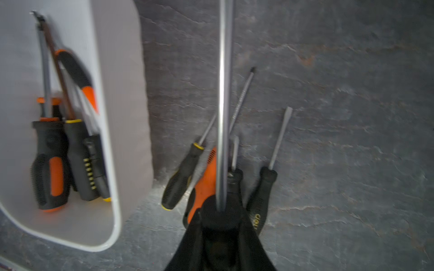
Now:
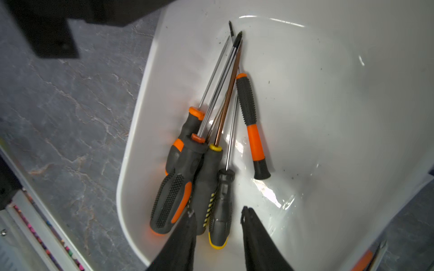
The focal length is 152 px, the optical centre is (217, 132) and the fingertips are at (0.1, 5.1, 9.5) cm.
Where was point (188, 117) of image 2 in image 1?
[40, 106]
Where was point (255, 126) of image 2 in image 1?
[89, 88]
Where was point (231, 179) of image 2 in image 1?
[94, 140]
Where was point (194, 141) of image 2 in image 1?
[41, 121]
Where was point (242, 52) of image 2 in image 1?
[54, 32]
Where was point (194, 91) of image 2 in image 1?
[38, 83]
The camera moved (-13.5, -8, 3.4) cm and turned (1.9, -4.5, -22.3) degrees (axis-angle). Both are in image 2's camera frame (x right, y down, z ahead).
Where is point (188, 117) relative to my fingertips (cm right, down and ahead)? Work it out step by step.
Same point in image 1: (40, 106)
Lens distortion: small
Corrected for the turn = (40, 106) rotated by (-1.9, 4.5, 22.3) degrees = (87, 56)
Parallax in x = 87 - 188 = -101 px
Pixels from centre = 87 - 217 = -130 px
Depth = (focal length * move right - pixels from centre * move ahead) / parallax = (152 * (-13.5) - (-130) * 3.4) / (-101) = (-2052 - (-442)) / (-101) = -1610 / (-101) = 15.9 cm
Right of the camera = (x - centre x) * depth / focal length = (188 - 217) * 15.9 / 152 = -3.0 cm
Down from the camera = (y - centre y) * depth / focal length = (117 - 132) * 15.9 / 152 = -1.6 cm
Offset = (right, down, depth) - fingertips = (-3.0, -1.6, 15.9) - (0.1, 5.1, 9.5) = (-3.1, -6.7, 6.4) cm
Between the fingers? no
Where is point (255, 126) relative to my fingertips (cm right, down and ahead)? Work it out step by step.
Same point in image 1: (89, 88)
Lens distortion: small
Corrected for the turn = (89, 88) rotated by (-1.9, 4.5, 22.3) degrees = (132, 56)
Parallax in x = 132 - 255 = -123 px
Pixels from centre = 132 - 217 = -85 px
Depth = (focal length * move right - pixels from centre * move ahead) / parallax = (152 * (-13.5) - (-85) * 3.4) / (-123) = (-2052 - (-289)) / (-123) = -1763 / (-123) = 14.3 cm
Right of the camera = (x - centre x) * depth / focal length = (255 - 217) * 14.3 / 152 = 3.6 cm
Down from the camera = (y - centre y) * depth / focal length = (126 - 132) * 14.3 / 152 = -0.6 cm
Offset = (right, down, depth) - fingertips = (3.6, -0.6, 14.3) - (0.1, 5.1, 9.5) = (3.5, -5.7, 4.8) cm
Between the fingers? no
